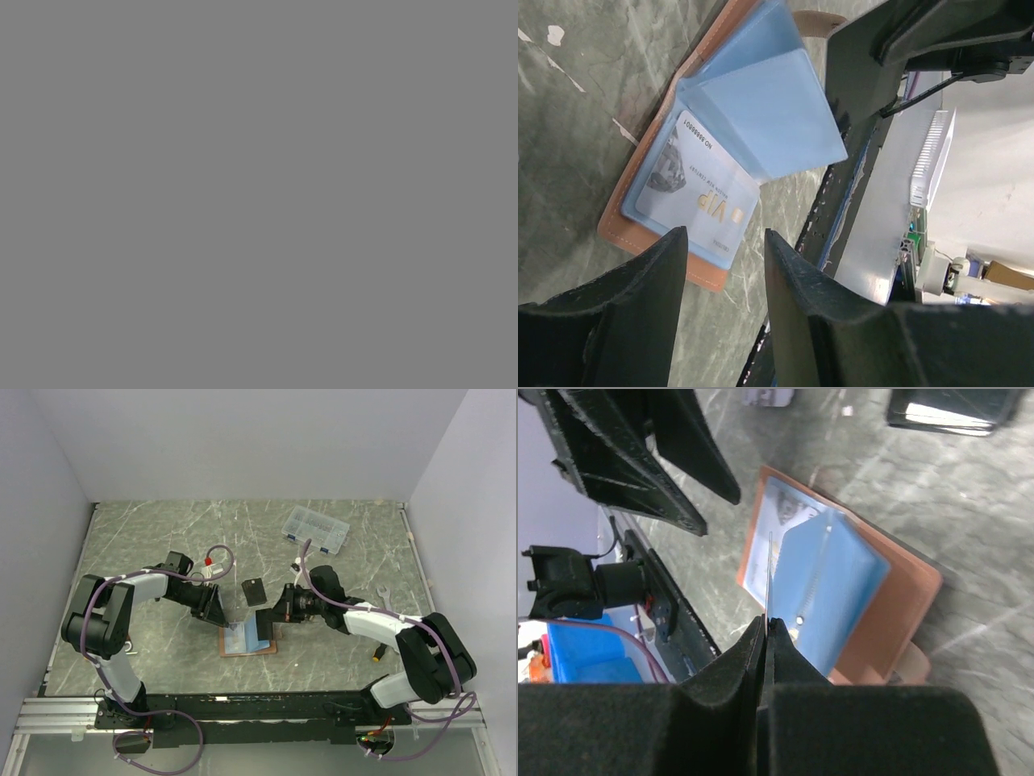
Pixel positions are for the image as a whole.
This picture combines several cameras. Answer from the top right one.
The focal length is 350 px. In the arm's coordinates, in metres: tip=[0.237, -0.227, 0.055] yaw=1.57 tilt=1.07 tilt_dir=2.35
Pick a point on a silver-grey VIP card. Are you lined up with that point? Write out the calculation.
Silver-grey VIP card: at (699, 189)
Going straight down, the gripper lands at: (665, 220)
Offset right in the image ≈ 0.023 m
Offset up in the image ≈ 0.012 m
Image right, in the arm's axes = (cos(yaw), sin(yaw)) = (cos(1.57), sin(1.57)) = (0.001, 1.000)
Image up, in the arm's axes = (-sin(yaw), cos(yaw)) = (-1.000, 0.001)
Move = offset right × image right + offset up × image up = 0.023 × (0.001, 1.000) + 0.012 × (-1.000, 0.001) = (-0.012, 0.023) m
New position = tip + move = (0.237, -0.227) + (-0.012, 0.023) = (0.225, -0.204) m
Distance to move = √((-0.012)² + 0.023²) = 0.026 m
Lined up (within 0.02 m)? 0.026 ≥ 0.02, so no
